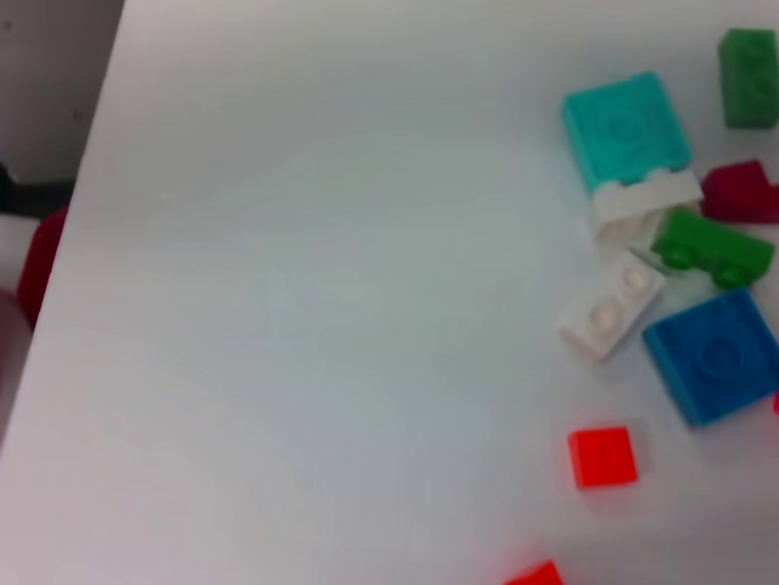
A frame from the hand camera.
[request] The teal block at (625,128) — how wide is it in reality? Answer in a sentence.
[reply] The width of the teal block at (625,128) is 0.03 meters.
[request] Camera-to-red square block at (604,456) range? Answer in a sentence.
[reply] Measured from the camera, the red square block at (604,456) is 0.21 meters away.
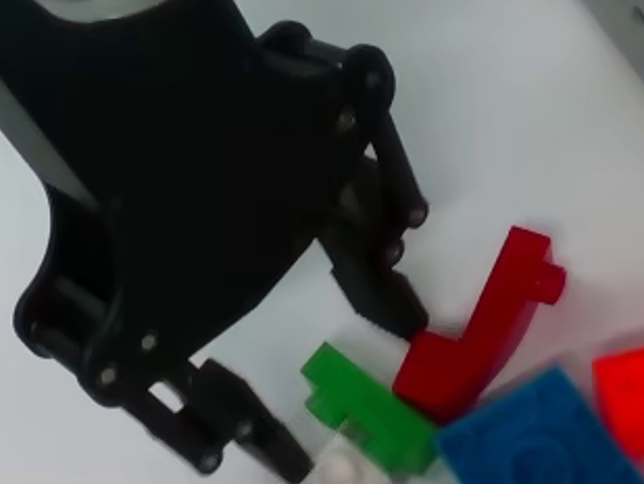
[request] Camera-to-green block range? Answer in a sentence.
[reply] Measured from the camera, the green block is 0.28 meters away.
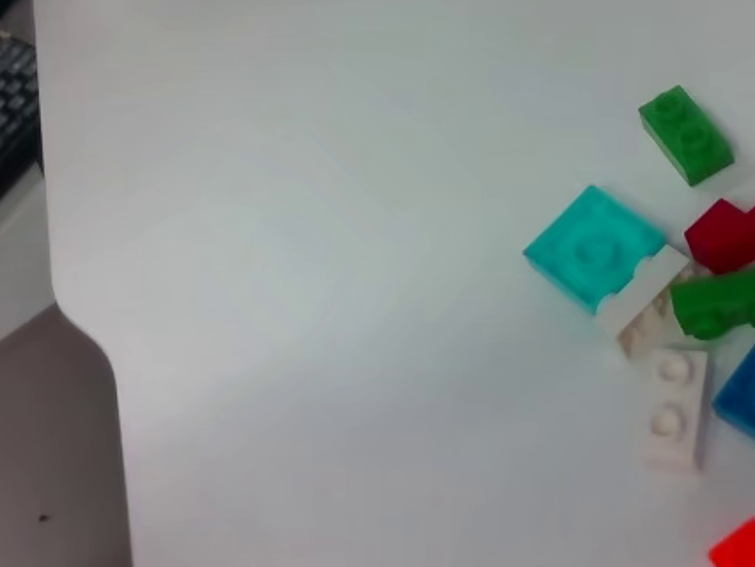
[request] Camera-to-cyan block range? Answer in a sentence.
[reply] Measured from the camera, the cyan block is 0.33 meters away.
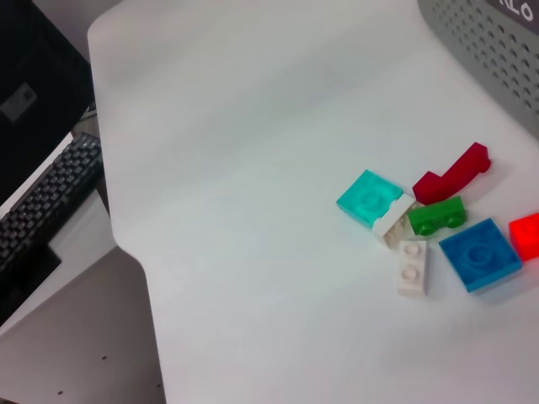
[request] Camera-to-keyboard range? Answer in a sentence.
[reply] Measured from the camera, the keyboard is 0.84 meters away.
